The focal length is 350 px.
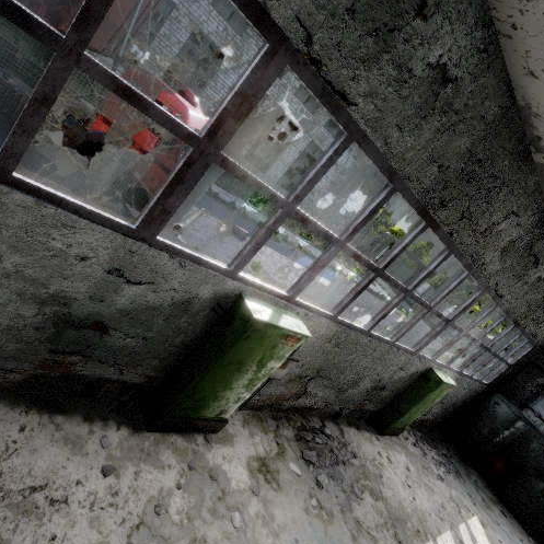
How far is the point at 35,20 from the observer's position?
2.30 m

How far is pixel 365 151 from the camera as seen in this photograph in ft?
14.2

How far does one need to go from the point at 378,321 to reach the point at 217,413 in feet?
12.0

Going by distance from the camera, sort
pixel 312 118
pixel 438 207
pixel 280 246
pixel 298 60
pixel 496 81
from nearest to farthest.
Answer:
pixel 298 60
pixel 496 81
pixel 438 207
pixel 280 246
pixel 312 118

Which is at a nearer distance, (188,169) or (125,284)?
(188,169)

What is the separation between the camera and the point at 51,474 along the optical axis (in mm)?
4017

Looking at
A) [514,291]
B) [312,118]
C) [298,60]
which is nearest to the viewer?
[298,60]

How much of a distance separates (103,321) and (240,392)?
2.54 metres

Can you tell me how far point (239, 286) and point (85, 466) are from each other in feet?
9.41

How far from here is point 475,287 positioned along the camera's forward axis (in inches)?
1944

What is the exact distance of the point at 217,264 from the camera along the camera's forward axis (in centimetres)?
451

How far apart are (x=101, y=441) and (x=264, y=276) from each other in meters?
10.8

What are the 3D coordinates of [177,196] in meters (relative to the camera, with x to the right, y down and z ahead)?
(-1.01, -0.81, 3.64)

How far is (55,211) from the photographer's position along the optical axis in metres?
3.16

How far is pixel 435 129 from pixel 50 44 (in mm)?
4327

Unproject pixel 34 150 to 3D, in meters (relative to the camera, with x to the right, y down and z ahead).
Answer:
(-6.70, -3.43, 9.43)

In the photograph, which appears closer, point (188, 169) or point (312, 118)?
point (188, 169)

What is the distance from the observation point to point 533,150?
5708mm

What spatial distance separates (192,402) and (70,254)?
2.93m

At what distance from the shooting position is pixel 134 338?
4.65m

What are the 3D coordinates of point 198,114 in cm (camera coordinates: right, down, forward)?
(-196, -419, 897)

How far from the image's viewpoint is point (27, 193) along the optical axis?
2999mm

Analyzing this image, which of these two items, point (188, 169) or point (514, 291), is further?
point (514, 291)
